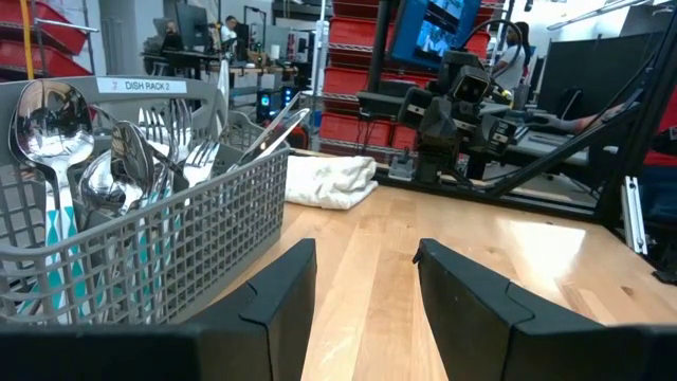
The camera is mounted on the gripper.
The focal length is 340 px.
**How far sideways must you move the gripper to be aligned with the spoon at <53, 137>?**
It comes to 211 mm to the left.

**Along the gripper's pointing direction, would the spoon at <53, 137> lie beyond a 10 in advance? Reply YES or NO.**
NO

